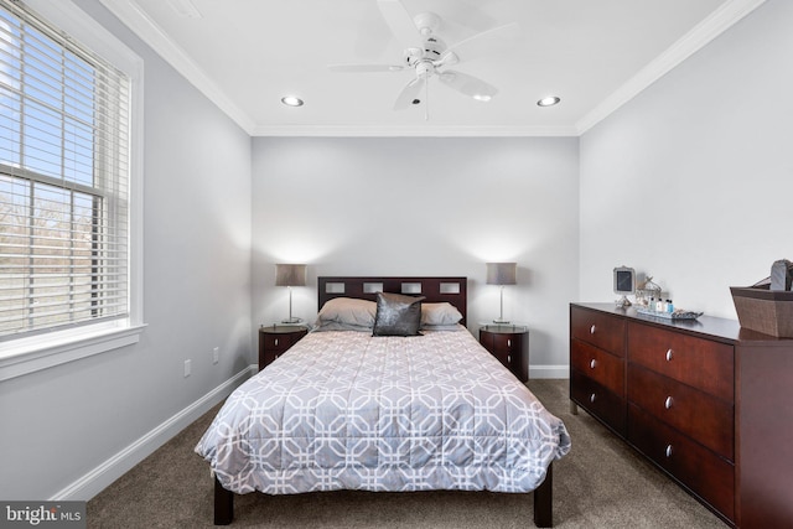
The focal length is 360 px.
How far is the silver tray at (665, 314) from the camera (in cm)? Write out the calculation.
Edges: (635, 308), (702, 314)
Real span: about 39.5 cm
Span in the image = sqrt((702 - 635)^2 + (314 - 308)^2) = 67 px
Distance from the camera = focal length * real span / span in the image = 360 * 39.5 / 67 = 212.2 cm
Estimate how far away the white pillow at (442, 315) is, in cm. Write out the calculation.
Edges: (422, 314), (462, 315)
Real span: about 38.4 cm
Span in the image = sqrt((462 - 422)^2 + (315 - 314)^2) = 40 px
Distance from the camera = focal length * real span / span in the image = 360 * 38.4 / 40 = 345.6 cm
